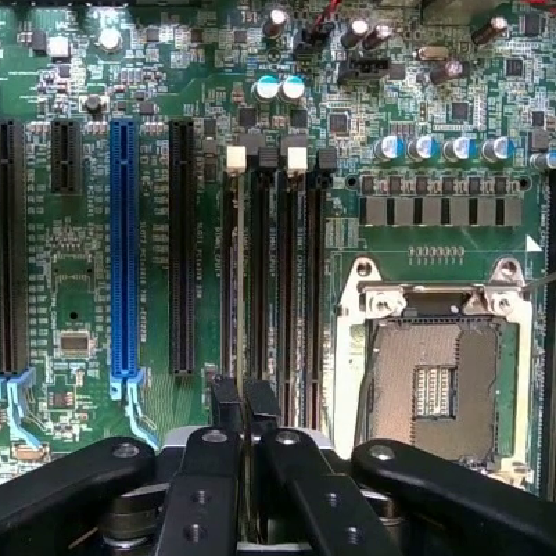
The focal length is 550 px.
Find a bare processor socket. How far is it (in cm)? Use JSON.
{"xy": [436, 381], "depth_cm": 20.6}
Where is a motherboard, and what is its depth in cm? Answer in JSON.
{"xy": [76, 400], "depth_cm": 20.3}
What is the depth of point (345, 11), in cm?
19.8
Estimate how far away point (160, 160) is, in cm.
19.9
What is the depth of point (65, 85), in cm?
19.6
